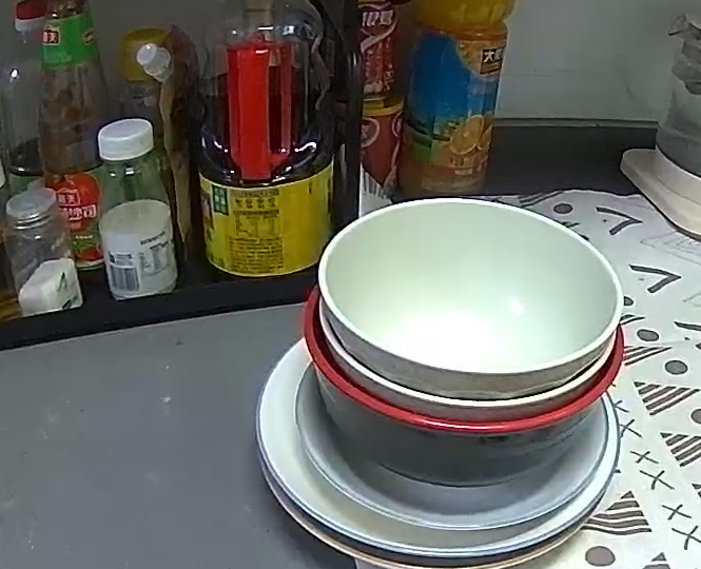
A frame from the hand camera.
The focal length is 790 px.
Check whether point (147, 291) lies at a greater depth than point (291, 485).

yes

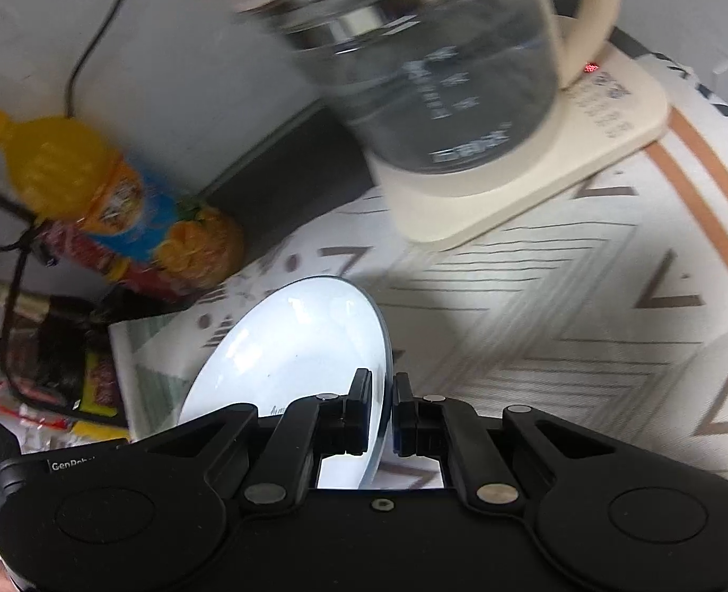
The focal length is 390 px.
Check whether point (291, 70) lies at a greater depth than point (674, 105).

yes

